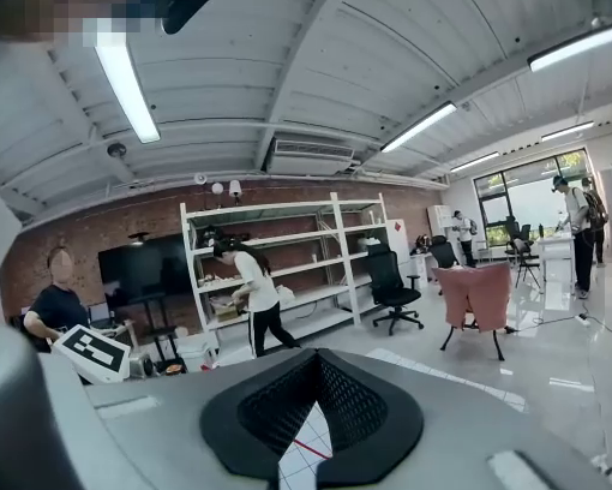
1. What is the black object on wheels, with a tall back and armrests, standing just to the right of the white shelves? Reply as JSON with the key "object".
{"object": "office chair"}
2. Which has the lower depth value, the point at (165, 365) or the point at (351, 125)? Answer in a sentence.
The point at (165, 365) is closest.
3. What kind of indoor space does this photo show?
An office or workshop room
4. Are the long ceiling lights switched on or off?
The long ceiling lights are switched on.
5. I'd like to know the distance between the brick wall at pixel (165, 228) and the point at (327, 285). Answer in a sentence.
They're about 2.62 m apart.
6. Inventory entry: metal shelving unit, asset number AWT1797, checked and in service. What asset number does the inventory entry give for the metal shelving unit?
The asset number given for the metal shelving unit is AWT1797.
